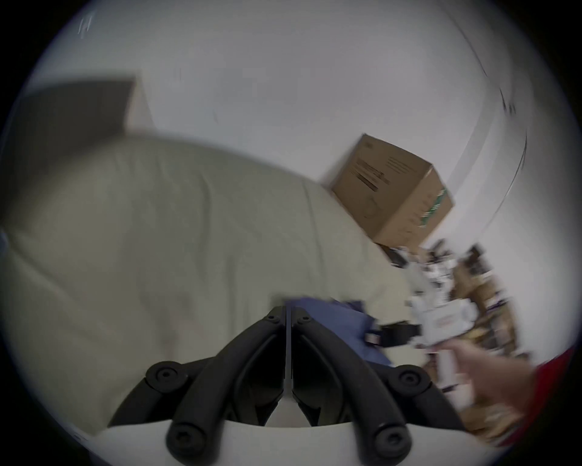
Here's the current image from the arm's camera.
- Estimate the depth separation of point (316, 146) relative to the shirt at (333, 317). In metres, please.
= 0.706
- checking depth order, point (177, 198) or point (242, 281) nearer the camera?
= point (242, 281)
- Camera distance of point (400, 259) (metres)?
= 0.870
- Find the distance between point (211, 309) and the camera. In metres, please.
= 0.220
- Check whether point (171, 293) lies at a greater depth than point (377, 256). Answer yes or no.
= no
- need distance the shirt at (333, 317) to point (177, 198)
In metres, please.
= 0.457
